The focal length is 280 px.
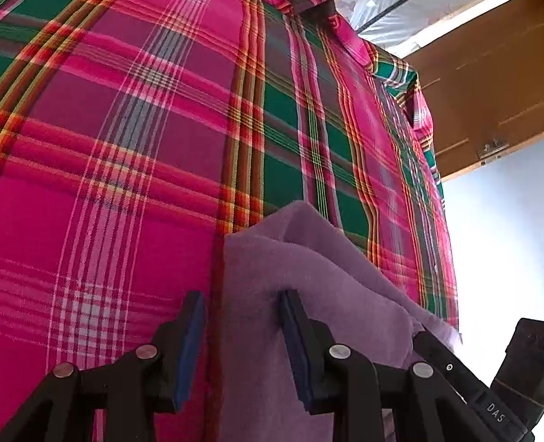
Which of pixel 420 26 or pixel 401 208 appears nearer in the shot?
pixel 401 208

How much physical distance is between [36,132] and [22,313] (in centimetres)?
8.1

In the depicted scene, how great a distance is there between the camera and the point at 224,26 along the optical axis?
0.208 meters

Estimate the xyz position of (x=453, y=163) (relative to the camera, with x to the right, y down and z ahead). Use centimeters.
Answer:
(89.0, -27.6, 114.8)

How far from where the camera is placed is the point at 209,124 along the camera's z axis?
0.534 ft

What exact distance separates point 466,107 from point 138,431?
1663 millimetres

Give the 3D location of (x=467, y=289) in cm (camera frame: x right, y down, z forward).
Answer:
(104.6, 35.3, 119.6)

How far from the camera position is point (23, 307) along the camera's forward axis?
0.236ft

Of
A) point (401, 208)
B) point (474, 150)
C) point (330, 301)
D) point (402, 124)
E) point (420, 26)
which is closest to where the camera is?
point (330, 301)

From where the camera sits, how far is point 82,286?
9.2 cm

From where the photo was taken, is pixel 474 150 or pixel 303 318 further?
pixel 474 150

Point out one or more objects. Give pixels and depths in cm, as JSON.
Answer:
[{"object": "plaid cloth", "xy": [110, 131], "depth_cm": 11.8}]

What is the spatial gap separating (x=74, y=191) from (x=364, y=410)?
131 mm

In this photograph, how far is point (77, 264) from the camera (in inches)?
3.65

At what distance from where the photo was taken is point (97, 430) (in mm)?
74

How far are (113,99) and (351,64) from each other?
423mm

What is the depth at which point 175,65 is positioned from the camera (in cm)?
15.9

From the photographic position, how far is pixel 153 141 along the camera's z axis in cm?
13.3
